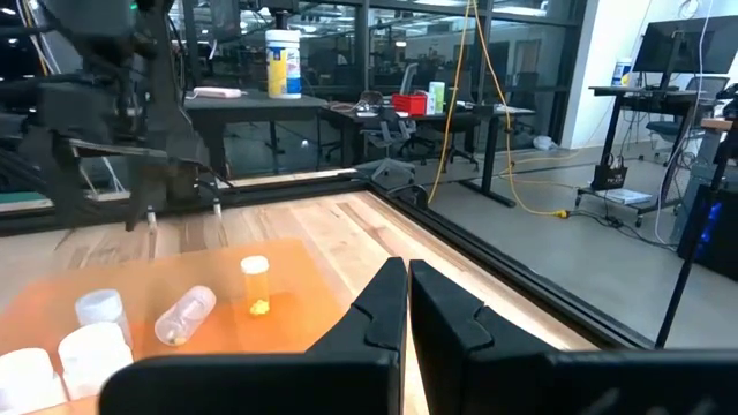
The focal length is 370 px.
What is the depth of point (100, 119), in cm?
31.9
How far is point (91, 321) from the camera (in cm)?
31.7
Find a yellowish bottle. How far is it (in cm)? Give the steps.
Position in the image: (255, 264)
Edge pixels: (254, 256), (256, 315)
Size in pixels = √((256 − 254)² + (315 − 256)²) = 59 px
True size ≈ 6.7 cm
Distance from the camera = focal length × true size ÷ size in pixels = 370 × 6.7 ÷ 59 = 42.0 cm
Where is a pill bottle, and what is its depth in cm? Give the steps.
Position in the image: (180, 321)
Edge pixels: (161, 341), (211, 290)
Size in pixels = √((211 − 161)² + (341 − 290)²) = 71 px
True size ≈ 6.9 cm
Distance from the camera = focal length × true size ÷ size in pixels = 370 × 6.9 ÷ 71 = 36.0 cm
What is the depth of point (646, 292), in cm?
202.8
